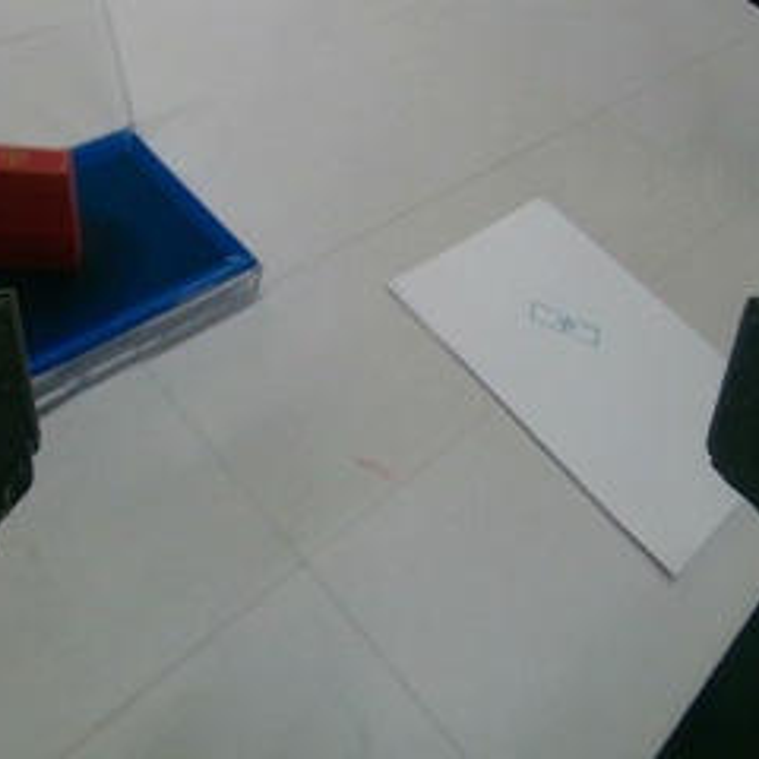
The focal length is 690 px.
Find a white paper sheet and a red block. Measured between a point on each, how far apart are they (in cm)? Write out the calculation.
White paper sheet: pixel (580, 349), depth ≈ 28.1 cm
Red block: pixel (17, 181), depth ≈ 20.3 cm
Offset in the image plane ≈ 20.1 cm
Depth offset = 28.1 − 20.3 = 7.8 cm
Distance = √(offset in the image plane² + depth offset²) = √(20.1² + 7.8²) = 21.6 cm
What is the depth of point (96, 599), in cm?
19.2
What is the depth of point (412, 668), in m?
0.20
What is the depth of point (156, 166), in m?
0.27
